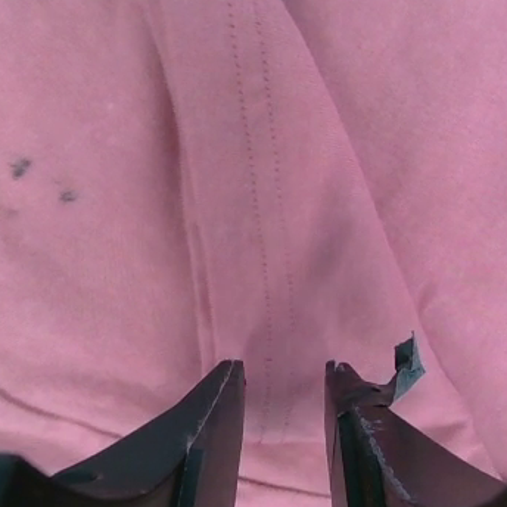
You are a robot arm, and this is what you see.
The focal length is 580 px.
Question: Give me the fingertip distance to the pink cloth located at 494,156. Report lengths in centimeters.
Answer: 8.4 centimetres.

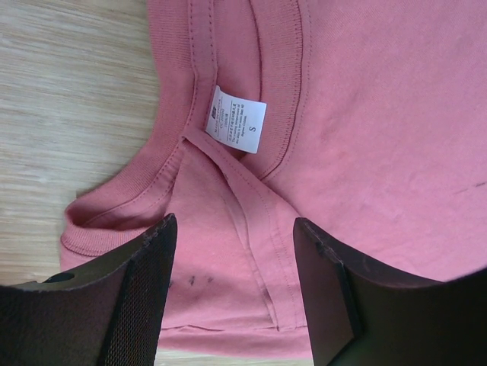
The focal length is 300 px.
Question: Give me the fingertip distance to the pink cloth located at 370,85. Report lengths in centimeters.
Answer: 10.6 centimetres.

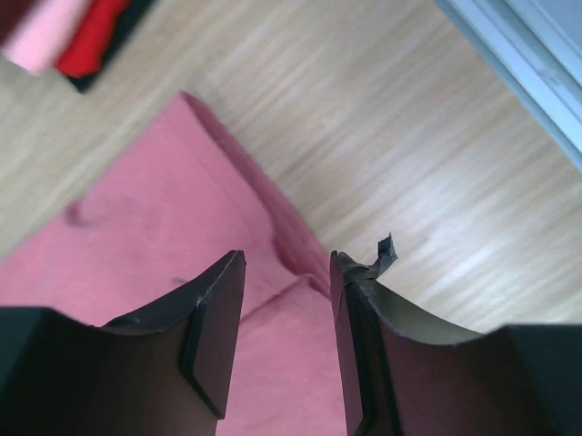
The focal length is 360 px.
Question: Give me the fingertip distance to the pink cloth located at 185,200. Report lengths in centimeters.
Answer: 10.5 centimetres.

